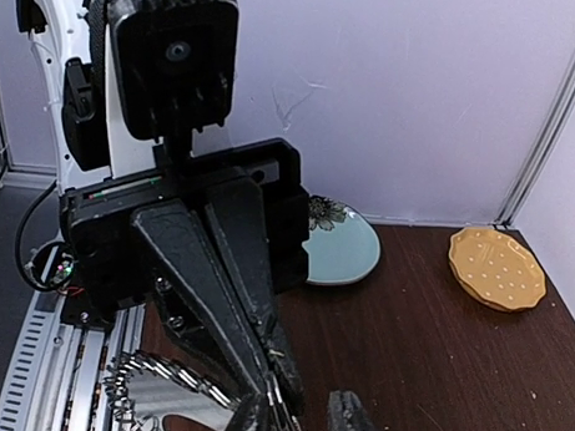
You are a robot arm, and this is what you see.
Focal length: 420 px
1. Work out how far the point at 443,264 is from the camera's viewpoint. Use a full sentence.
The distance between the lens and the point at 443,264 is 68.2 centimeters.
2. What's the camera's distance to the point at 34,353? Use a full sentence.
Looking through the camera, the point at 34,353 is about 42.7 centimeters away.
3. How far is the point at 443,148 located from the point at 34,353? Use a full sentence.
The point at 443,148 and the point at 34,353 are 71.9 centimeters apart.
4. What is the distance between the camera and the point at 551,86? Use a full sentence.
From where the picture was taken, the point at 551,86 is about 66.0 centimeters away.
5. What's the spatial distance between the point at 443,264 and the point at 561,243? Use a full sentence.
The direct distance between the point at 443,264 and the point at 561,243 works out to 25.4 centimeters.
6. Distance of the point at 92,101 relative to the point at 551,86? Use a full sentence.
The point at 92,101 lies at a distance from the point at 551,86 of about 76.5 centimeters.
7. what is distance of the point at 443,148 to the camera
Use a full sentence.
In this image, the depth of the point at 443,148 is roughly 73.0 centimeters.
